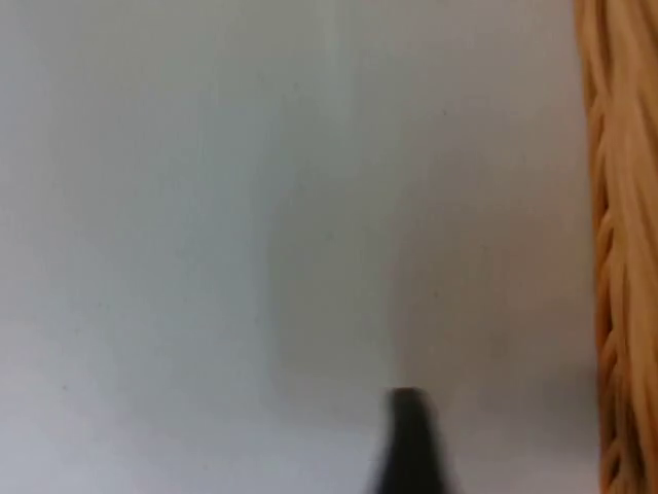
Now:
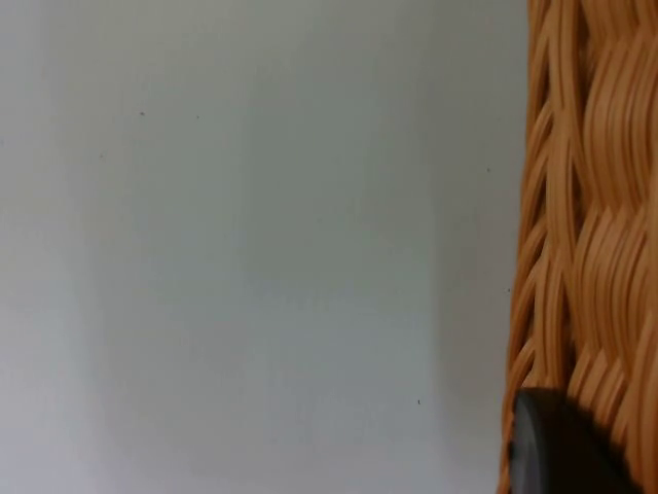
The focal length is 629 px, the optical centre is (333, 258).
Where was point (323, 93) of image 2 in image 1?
[295, 280]
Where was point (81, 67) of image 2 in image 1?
out of view
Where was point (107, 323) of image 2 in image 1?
out of view
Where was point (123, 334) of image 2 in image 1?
out of view
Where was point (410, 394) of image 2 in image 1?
out of view
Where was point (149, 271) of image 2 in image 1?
out of view
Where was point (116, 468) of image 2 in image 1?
out of view
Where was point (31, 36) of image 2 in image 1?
out of view
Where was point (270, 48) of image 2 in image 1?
[186, 223]
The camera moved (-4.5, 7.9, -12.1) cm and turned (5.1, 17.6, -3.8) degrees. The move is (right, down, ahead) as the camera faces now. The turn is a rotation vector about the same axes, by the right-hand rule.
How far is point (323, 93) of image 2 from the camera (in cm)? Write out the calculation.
In image 1: (295, 280)
Lens distortion: small
Without the rotation = (295, 280) rotated by (-5.1, -17.6, 3.8) degrees = (86, 331)
Disparity in y = 331 - 93 = 238 px
Pixels from centre = 331 - 258 = 73 px
Depth = (focal length × move down - pixels from centre × move ahead) / disparity = (629 × 7.9 - 73 × (-12.1)) / 238 = (4969.1 - (-883.3)) / 238 = 5852.4 / 238 = 24.6 cm
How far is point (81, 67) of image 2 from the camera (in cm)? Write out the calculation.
In image 1: out of view, so can't triangulate
Estimated depth ≈ 21.3 cm
